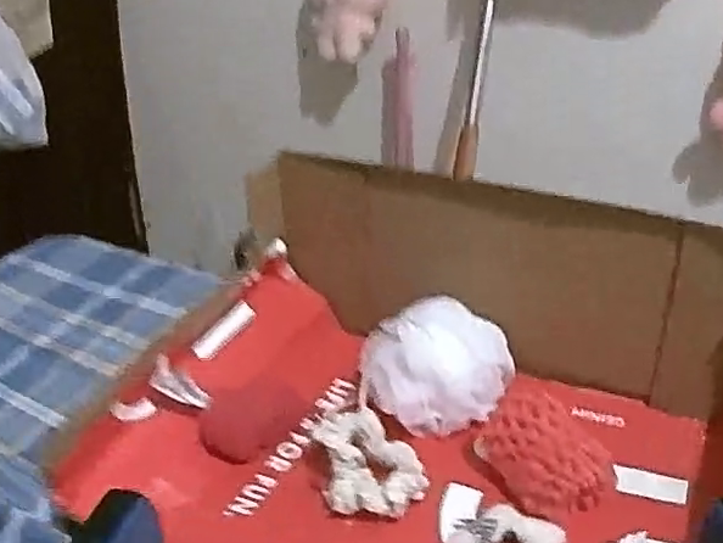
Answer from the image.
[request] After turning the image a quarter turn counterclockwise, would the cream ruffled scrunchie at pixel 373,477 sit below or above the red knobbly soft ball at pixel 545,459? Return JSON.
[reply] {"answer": "below"}
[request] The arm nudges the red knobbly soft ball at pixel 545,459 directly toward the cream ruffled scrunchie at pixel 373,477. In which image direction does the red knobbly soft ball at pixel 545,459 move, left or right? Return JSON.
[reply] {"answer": "left"}
